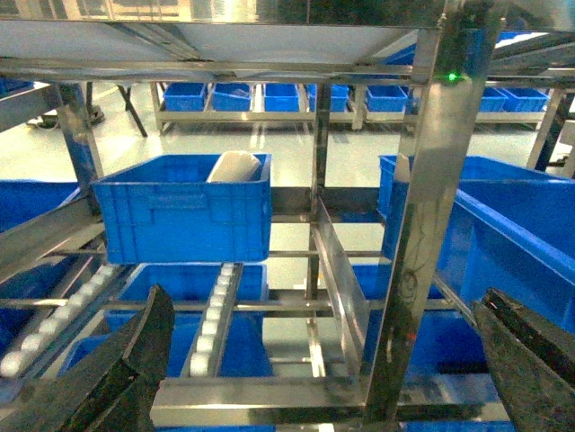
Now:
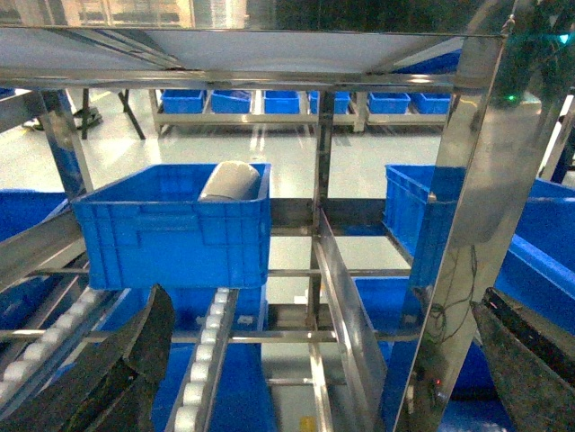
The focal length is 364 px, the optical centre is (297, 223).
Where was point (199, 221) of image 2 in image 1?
[207, 201]
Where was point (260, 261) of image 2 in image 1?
[262, 238]
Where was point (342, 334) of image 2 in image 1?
[337, 302]
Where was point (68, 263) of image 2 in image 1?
[83, 245]
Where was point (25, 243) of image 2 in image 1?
[44, 225]
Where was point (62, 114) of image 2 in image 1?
[77, 107]
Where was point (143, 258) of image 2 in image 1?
[156, 235]
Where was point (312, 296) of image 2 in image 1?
[310, 281]
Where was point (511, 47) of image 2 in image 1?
[447, 37]
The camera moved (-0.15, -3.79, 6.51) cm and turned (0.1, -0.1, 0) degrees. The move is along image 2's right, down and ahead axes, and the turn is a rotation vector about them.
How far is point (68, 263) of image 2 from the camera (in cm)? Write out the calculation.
Same point in image 1: (83, 245)
Lens distortion: small
With the camera's turn undone = (83, 245) rotated by (-0.1, 0.1, 0) degrees = (84, 246)
Disparity in y = 246 − 263 = -17 px
Pixels from centre = 246 − 223 = 23 px
Depth = (focal length × move down − pixels from centre × move ahead) ÷ disparity = (364 × (-3.79) − 23 × 6.51) ÷ (-17) = (-1379.56 − 149.73) ÷ (-17) = -1529.29 ÷ (-17) = 90.0 cm
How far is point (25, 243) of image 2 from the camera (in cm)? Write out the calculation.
Same point in image 1: (44, 225)
Lens distortion: small
With the camera's turn undone = (44, 225) rotated by (-0.1, 0.1, 0) degrees = (45, 226)
Disparity in x = 45 − 25 = 20 px
Pixels from centre = 45 − 297 = -252 px
Depth = (focal length × move right − pixels from centre × move ahead) ÷ disparity = (364 × (-0.15) − (-252) × 6.51) ÷ 20 = (-54.6 − (-1640.52)) ÷ 20 = 1585.92 ÷ 20 = 79.3 cm
